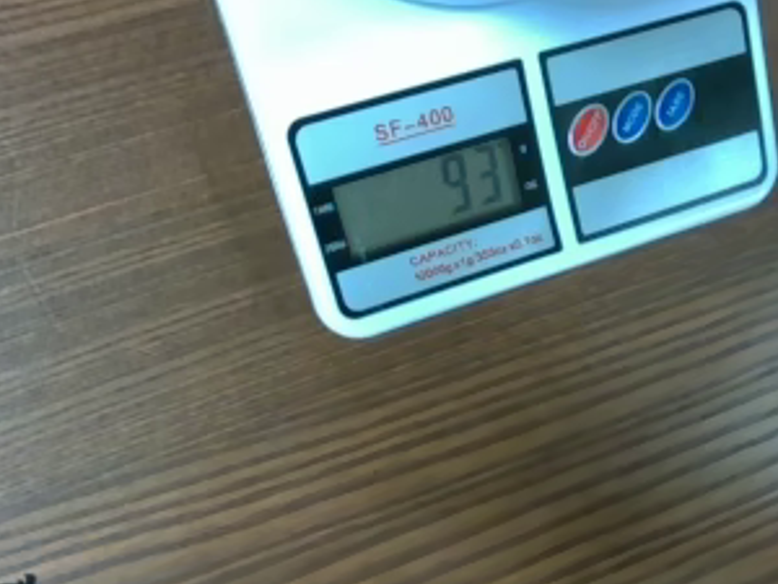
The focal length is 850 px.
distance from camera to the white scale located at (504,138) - 23.5 centimetres
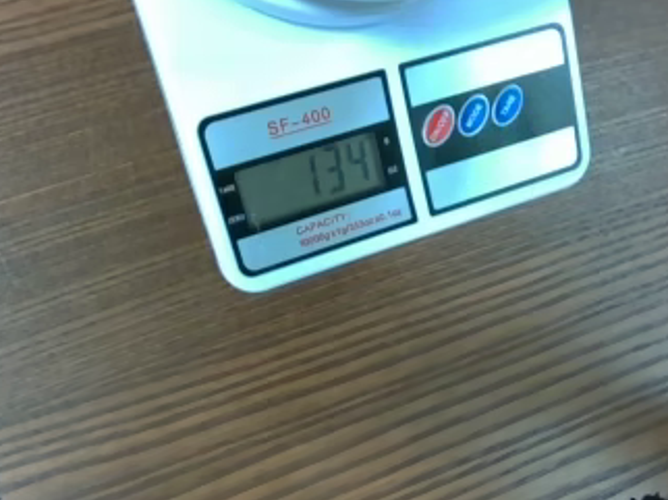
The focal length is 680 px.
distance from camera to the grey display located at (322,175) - 23.4 centimetres
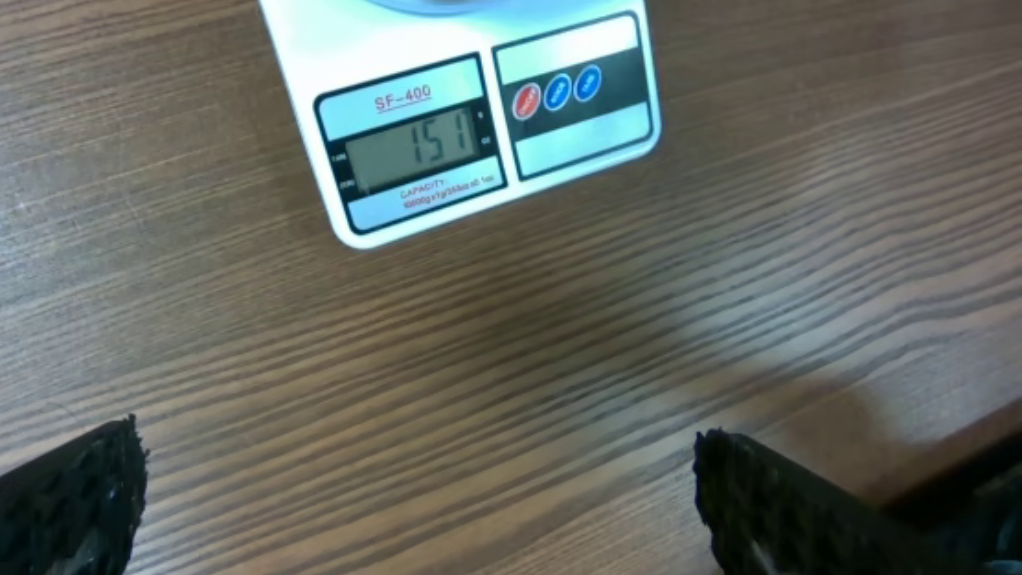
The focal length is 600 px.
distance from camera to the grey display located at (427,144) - 23.4 centimetres
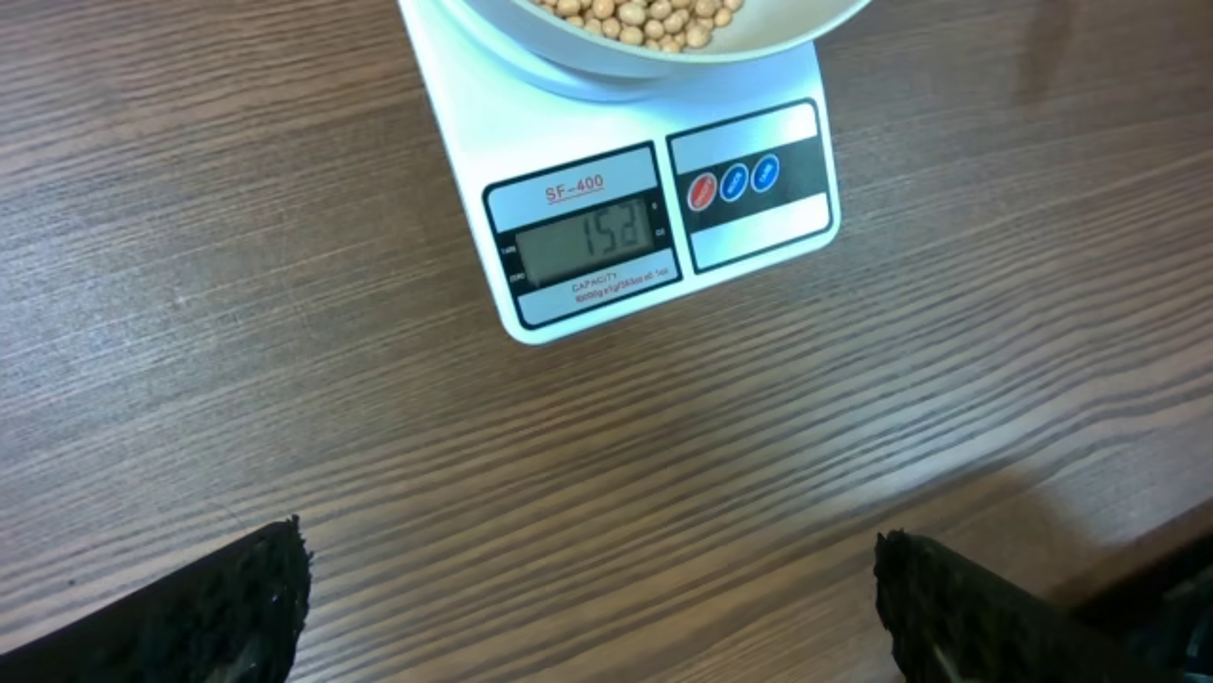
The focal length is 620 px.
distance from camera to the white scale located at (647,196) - 23.6 centimetres
